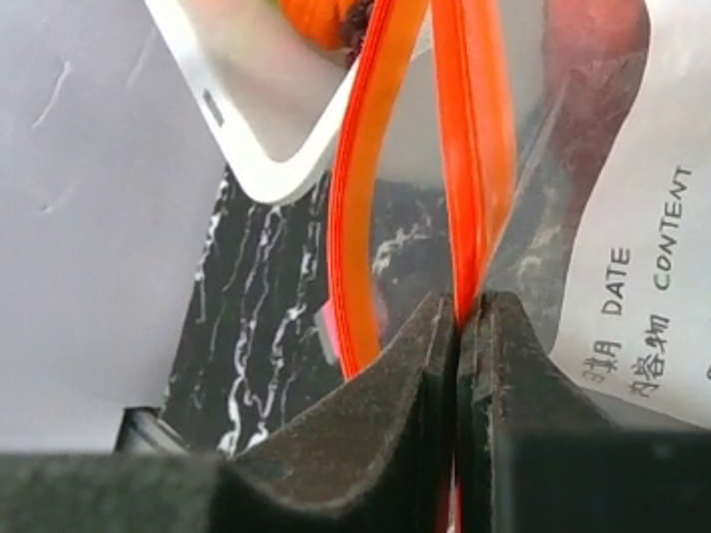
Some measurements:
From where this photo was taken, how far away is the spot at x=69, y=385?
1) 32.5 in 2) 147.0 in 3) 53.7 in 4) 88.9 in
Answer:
1) 32.5 in
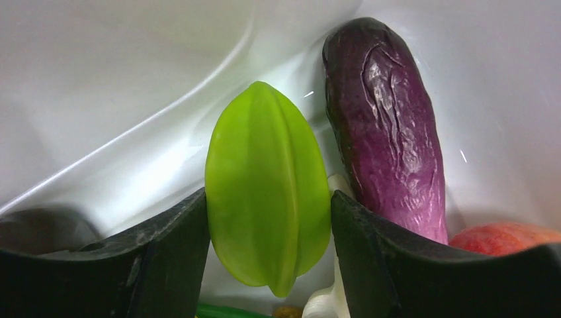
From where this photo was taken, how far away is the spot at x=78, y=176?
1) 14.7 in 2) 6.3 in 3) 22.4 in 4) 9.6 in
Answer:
2) 6.3 in
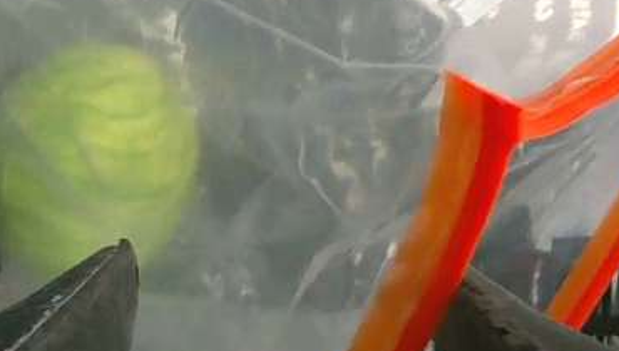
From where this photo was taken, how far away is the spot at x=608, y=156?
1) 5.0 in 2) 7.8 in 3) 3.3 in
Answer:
2) 7.8 in
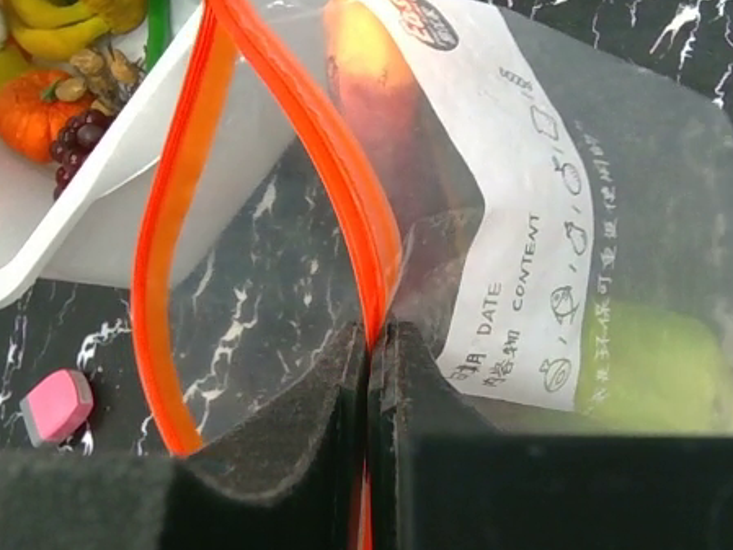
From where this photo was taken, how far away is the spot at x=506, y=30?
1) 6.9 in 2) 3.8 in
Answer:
1) 6.9 in
